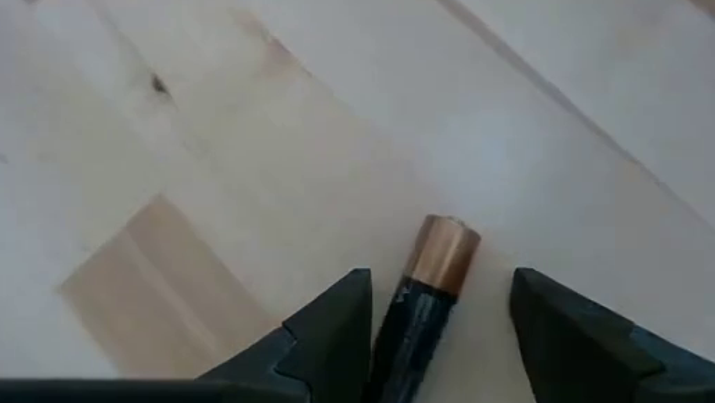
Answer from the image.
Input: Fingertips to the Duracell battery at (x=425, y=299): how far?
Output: 0.006 m away.
